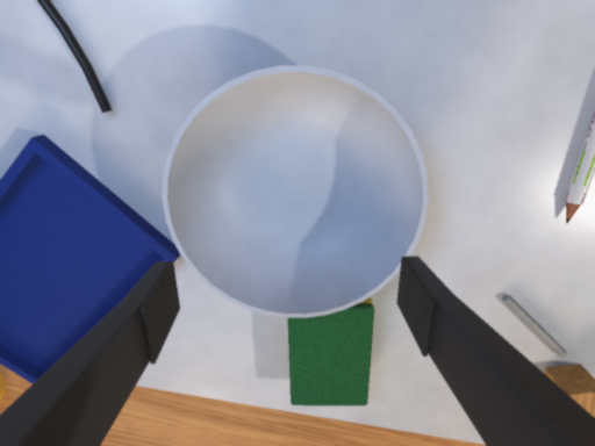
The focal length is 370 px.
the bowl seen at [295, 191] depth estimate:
24.8 centimetres
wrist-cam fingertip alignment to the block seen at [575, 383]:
Right 22.3 centimetres, down 15.7 centimetres
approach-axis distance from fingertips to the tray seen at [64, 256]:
14.1 centimetres
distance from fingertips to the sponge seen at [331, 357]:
17.0 centimetres
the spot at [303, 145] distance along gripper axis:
12.9 centimetres
